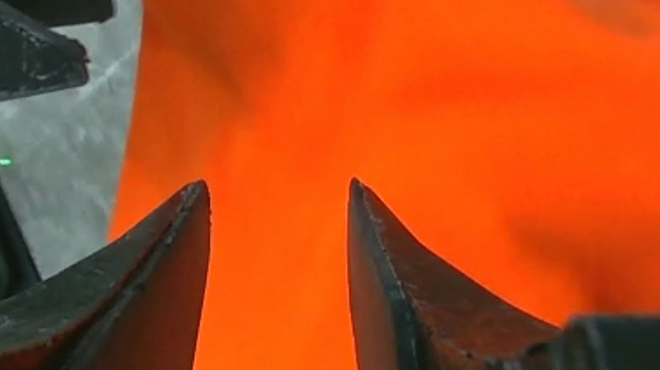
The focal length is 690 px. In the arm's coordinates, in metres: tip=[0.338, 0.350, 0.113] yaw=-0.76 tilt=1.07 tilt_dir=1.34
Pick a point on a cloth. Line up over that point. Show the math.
Cloth: pixel (601, 151)
Where the gripper would land: (446, 175)
Offset right in the picture: about 0.043 m
Offset up in the picture: about 0.010 m
Picture right, in the arm's axes = (cos(yaw), sin(yaw)) = (cos(-0.76), sin(-0.76)) = (0.725, -0.689)
Picture up, in the arm's axes = (-sin(yaw), cos(yaw)) = (0.689, 0.725)
Move = offset right * picture right + offset up * picture up = 0.043 * (0.725, -0.689) + 0.010 * (0.689, 0.725) = (0.038, -0.022) m
Target = tip + move = (0.338, 0.350) + (0.038, -0.022) = (0.376, 0.328) m
Distance to move = sqrt(0.038^2 + (-0.022)^2) = 0.044 m
Lined up to begin with (within 0.02 m)? 0.044 >= 0.02, so no
